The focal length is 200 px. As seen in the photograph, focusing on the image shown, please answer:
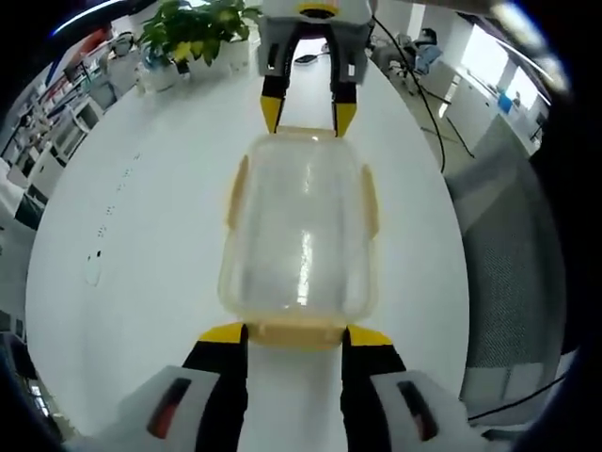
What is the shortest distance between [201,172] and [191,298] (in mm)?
184

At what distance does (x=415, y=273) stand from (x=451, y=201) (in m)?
0.19

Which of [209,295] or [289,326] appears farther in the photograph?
[209,295]

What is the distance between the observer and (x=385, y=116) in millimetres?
353

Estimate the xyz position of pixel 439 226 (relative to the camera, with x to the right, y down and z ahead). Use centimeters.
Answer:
(21.5, -1.1, 24.5)

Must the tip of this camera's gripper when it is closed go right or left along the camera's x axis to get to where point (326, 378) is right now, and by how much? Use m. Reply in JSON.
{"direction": "right", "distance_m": 0.033}

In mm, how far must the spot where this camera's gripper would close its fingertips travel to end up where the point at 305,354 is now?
92

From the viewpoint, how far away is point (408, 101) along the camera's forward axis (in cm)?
213.1

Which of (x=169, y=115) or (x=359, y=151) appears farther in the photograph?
(x=169, y=115)

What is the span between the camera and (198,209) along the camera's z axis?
0.24m

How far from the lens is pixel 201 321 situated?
18.7cm

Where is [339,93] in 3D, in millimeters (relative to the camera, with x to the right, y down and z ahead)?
(38, -129, 148)

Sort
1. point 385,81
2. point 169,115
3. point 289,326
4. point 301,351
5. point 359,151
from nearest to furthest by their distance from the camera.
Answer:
point 289,326 < point 301,351 < point 359,151 < point 169,115 < point 385,81

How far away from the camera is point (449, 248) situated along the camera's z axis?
0.23m

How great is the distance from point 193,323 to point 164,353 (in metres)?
0.06

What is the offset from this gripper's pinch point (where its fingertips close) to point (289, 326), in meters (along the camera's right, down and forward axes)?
(-0.002, 0.003, -0.018)

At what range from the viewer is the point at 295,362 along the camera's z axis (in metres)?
0.17

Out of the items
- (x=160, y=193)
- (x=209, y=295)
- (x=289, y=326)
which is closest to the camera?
(x=289, y=326)

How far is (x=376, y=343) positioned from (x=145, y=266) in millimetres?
273

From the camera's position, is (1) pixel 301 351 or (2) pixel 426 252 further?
(2) pixel 426 252

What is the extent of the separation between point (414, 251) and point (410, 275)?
3.3cm

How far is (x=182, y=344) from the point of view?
0.570 feet

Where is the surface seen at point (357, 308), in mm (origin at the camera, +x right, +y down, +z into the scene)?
(65, 81, 198)

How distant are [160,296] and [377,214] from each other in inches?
11.74

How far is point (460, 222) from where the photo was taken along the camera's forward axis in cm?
26.8

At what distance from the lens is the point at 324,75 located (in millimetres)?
432

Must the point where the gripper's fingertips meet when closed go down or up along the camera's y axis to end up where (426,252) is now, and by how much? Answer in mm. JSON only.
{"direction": "up", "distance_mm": 25}
